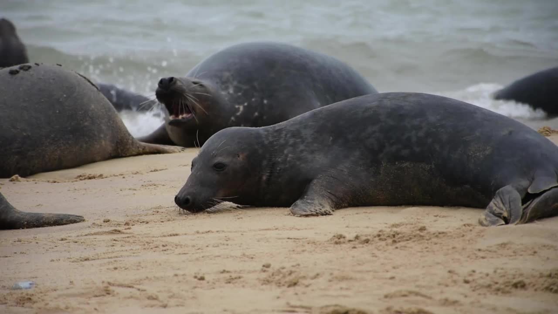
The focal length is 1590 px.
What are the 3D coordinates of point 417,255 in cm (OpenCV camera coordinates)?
(56, 40, 644)

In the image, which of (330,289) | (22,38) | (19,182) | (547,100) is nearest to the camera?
(330,289)

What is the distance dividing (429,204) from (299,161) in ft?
3.13

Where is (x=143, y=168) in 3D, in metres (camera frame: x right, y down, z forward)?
(-1.15, 0.10, 13.52)

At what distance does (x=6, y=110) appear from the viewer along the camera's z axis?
13.0m

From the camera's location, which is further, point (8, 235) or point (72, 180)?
point (72, 180)

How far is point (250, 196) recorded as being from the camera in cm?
991

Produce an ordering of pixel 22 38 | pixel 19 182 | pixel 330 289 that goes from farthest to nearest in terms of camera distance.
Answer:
pixel 22 38
pixel 19 182
pixel 330 289

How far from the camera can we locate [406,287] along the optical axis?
559 centimetres

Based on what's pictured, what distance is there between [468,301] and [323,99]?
1019cm

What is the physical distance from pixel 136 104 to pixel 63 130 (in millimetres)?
9228

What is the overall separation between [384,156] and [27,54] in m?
11.2

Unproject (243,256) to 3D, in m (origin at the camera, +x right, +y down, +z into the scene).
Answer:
(-0.15, 0.43, 6.89)

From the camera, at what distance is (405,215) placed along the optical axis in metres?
8.59

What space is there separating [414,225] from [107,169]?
6.21 meters

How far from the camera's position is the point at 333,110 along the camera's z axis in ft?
33.1

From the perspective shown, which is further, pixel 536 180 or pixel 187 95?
pixel 187 95

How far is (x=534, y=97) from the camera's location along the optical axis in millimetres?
22203

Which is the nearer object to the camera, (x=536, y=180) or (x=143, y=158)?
(x=536, y=180)

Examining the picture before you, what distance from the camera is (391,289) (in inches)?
219

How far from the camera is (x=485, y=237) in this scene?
687 cm

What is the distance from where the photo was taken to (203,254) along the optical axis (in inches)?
278

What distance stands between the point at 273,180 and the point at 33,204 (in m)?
1.87
